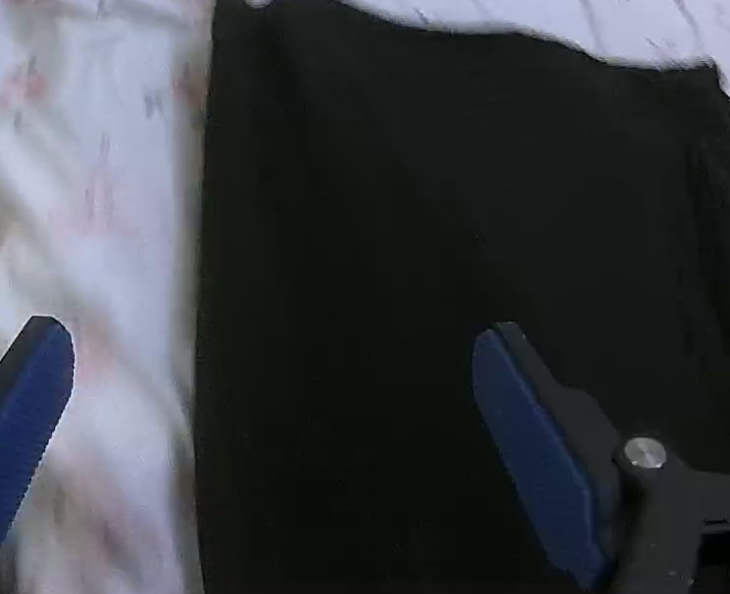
Input: what depth is the point at (248, 336) at
Reply in plain English.
Output: Close to 25.4 centimeters.
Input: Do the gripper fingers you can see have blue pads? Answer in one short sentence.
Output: Yes, both fingers have blue pads.
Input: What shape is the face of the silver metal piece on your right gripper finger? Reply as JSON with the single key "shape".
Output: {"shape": "round"}
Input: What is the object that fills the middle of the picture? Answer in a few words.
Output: A piece of dark cloth.
Input: What's the range from the camera to the point at (543, 287)? Reply in plain English.
Output: Looks like 32.1 centimeters.
